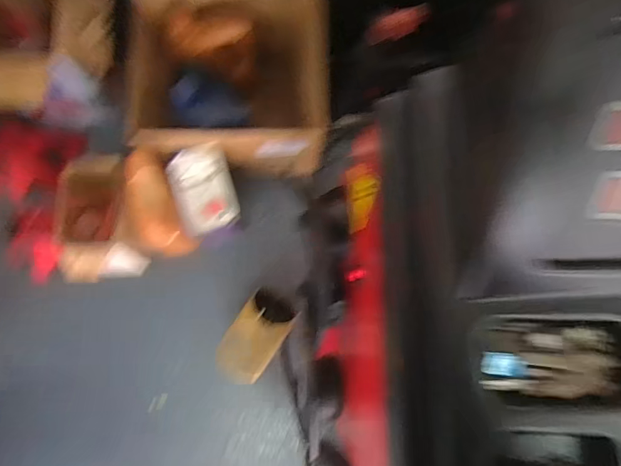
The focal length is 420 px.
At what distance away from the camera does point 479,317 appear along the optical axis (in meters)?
0.37

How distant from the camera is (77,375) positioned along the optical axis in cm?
108.9

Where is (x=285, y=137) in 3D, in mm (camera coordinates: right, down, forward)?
(-63, -233, 1022)

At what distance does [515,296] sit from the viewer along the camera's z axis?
373 millimetres

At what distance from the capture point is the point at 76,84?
3.054 ft

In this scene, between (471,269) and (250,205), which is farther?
(250,205)

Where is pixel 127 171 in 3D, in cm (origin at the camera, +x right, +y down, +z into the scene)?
(-38.7, -12.9, 87.8)

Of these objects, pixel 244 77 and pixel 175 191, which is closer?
pixel 175 191

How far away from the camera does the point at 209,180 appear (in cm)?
91.3

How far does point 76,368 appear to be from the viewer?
3.727 feet

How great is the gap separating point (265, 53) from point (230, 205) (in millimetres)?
403

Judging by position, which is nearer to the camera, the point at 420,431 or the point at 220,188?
the point at 420,431

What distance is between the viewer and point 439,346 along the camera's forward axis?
377mm

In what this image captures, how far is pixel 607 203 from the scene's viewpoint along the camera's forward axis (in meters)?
0.34

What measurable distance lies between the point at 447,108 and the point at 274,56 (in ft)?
2.49

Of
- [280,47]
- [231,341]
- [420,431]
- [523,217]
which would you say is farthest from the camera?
[280,47]

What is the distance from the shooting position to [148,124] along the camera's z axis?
2.891 feet

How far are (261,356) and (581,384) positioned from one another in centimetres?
63.2

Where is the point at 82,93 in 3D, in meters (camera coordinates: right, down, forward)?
(-0.525, -0.321, 0.956)

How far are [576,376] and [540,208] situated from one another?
0.15 m

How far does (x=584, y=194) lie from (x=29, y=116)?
3.720 feet

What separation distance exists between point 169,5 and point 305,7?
30.4 centimetres

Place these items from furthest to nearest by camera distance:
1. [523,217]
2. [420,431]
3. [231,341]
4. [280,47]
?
[280,47] > [231,341] > [420,431] > [523,217]
